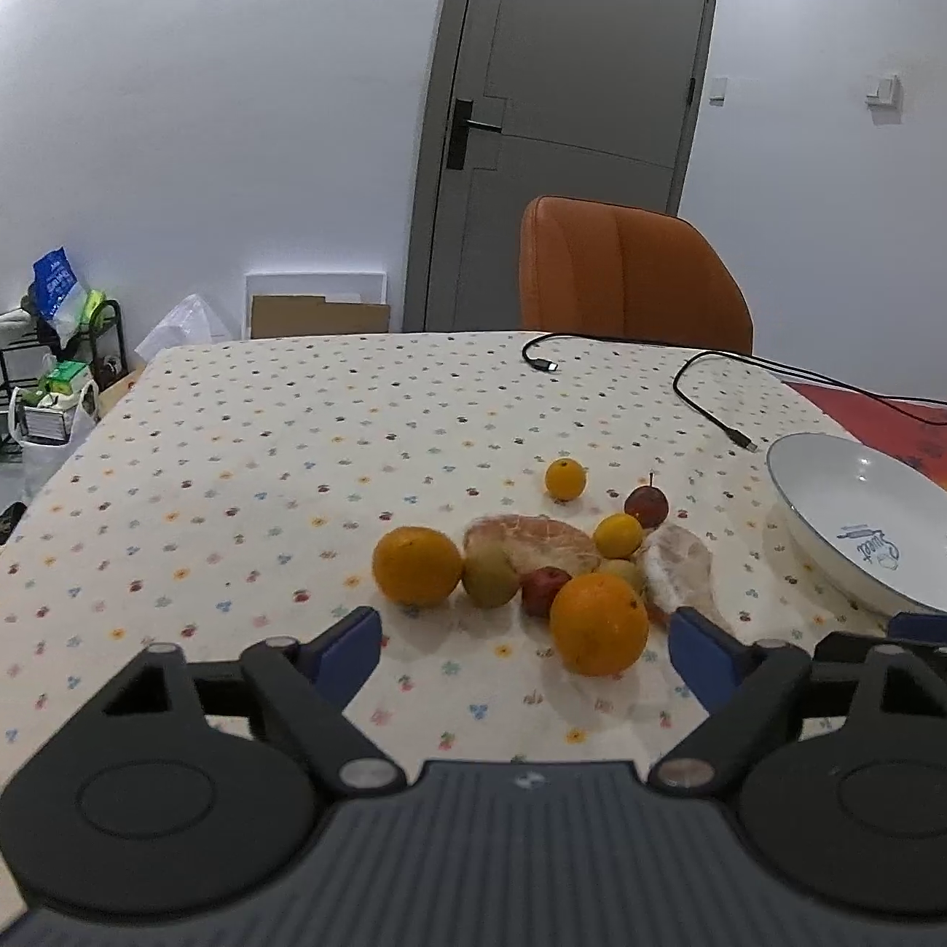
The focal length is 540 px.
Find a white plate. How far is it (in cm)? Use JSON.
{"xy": [883, 530], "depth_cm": 34.9}
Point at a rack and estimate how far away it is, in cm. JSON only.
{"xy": [98, 327], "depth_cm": 124.5}
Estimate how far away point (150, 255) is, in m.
1.30
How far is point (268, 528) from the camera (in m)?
0.27
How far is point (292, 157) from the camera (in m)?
1.30
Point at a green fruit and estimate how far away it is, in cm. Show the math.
Pixel: (491, 583)
Edge pixels: (473, 549), (503, 604)
Size in the image = sqrt((503 - 473)^2 + (604 - 549)^2) = 63 px
Real size ≈ 2.8 cm
Depth = focal length * real size / size in the image = 540 * 2.8 / 63 = 24.0 cm
